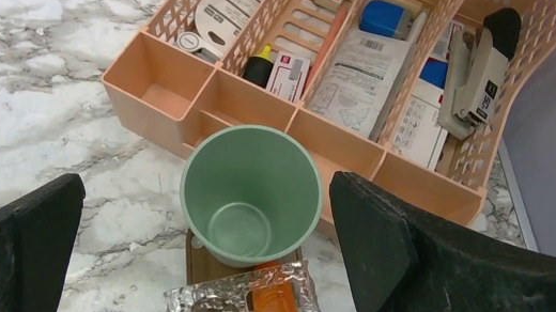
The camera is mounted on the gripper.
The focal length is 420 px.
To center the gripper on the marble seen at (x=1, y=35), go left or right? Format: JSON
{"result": "left"}
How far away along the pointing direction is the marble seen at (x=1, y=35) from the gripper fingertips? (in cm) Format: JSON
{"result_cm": 31.8}
